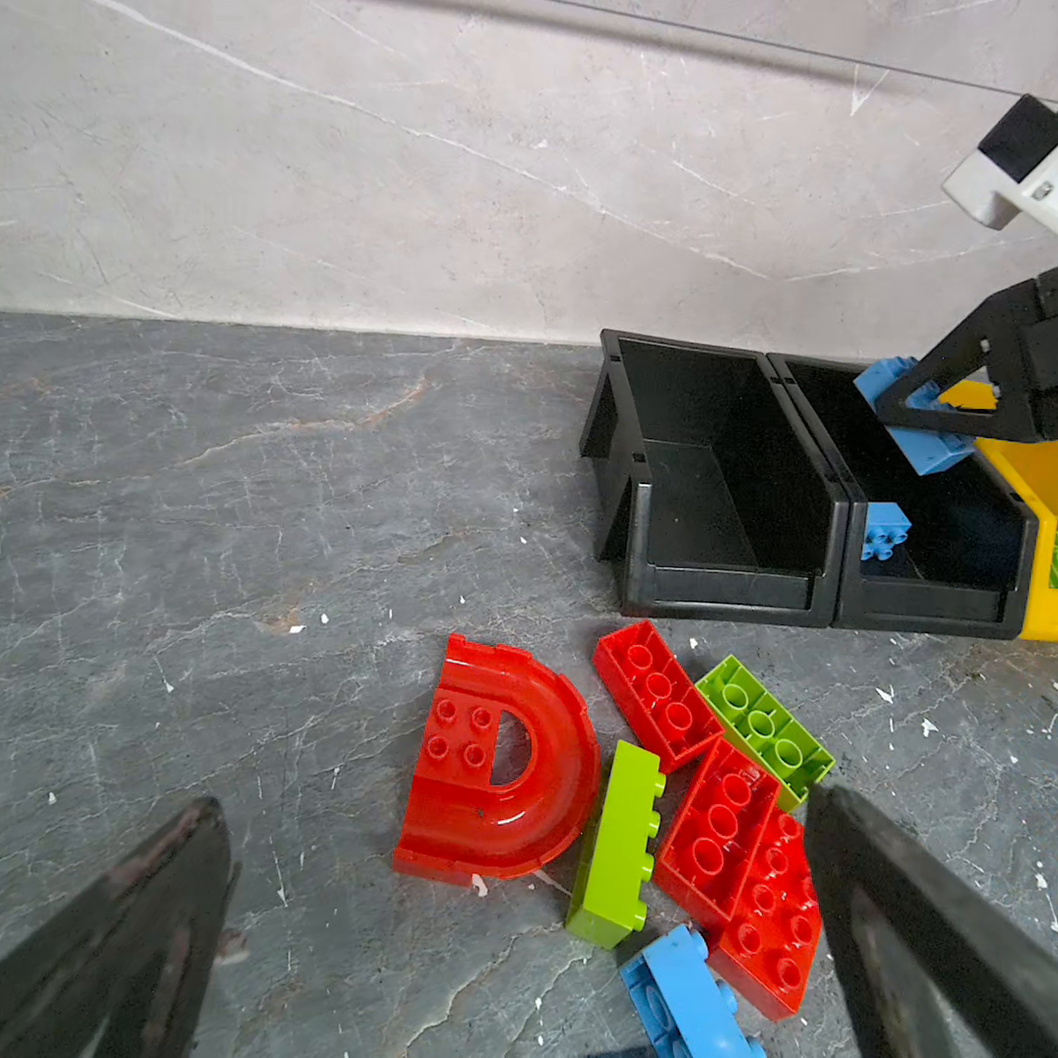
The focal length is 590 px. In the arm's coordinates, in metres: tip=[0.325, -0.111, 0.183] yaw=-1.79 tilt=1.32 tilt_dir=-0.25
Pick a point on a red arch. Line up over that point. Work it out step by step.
Red arch: pixel (467, 825)
Going straight down, the gripper lands at: (449, 1049)
Gap right in the image ≈ 0.001 m
Gap up in the image ≈ 0.064 m
Image right, in the arm's axes = (cos(yaw), sin(yaw)) = (cos(-1.79), sin(-1.79)) = (-0.217, -0.976)
Image up, in the arm's axes = (-sin(yaw), cos(yaw)) = (0.976, -0.217)
Move = gap right × image right + gap up × image up = 0.001 × (-0.217, -0.976) + 0.064 × (0.976, -0.217) = (0.062, -0.015) m
Goal = tip + move = (0.325, -0.111) + (0.062, -0.015) = (0.387, -0.126) m
Distance to move = √(0.062² + (-0.015)²) = 0.064 m
Lined up already (within 0.02 m)? 0.064 ≥ 0.02, so no
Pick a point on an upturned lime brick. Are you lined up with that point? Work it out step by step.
Upturned lime brick: pixel (765, 724)
Going straight down, the gripper lands at: (449, 1049)
Gap right in the image ≈ 0.143 m
Gap up in the image ≈ 0.113 m
Image right, in the arm's axes = (cos(yaw), sin(yaw)) = (cos(-1.79), sin(-1.79)) = (-0.217, -0.976)
Image up, in the arm's axes = (-sin(yaw), cos(yaw)) = (0.976, -0.217)
Move = gap right × image right + gap up × image up = 0.143 × (-0.217, -0.976) + 0.113 × (0.976, -0.217) = (0.079, -0.164) m
Goal = tip + move = (0.325, -0.111) + (0.079, -0.164) = (0.404, -0.275) m
Distance to move = √(0.079² + (-0.164)²) = 0.182 m
Lined up (within 0.02 m)? 0.182 ≥ 0.02, so no
